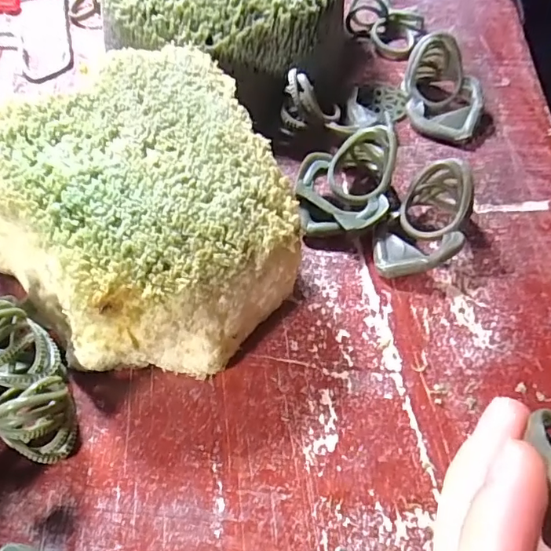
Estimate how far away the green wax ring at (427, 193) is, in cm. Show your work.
Edges: (471, 170), (384, 278)
Physical size ~ 4.9 cm
Size in the image = sqrt((471 - 384)**2 + (278 - 170)**2) = 139 px
Focal length ~ 490 px
Distance from the camera = focal length * physical size / size in the image = 490 * 4.9 / 139 = 17.3 cm
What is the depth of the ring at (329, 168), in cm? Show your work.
Edges: (359, 129), (359, 231)
Physical size ~ 3.8 cm
Size in the image = 231 - 129 = 102 px
Distance from the camera = focal length * physical size / size in the image = 490 * 3.8 / 102 = 18.3 cm
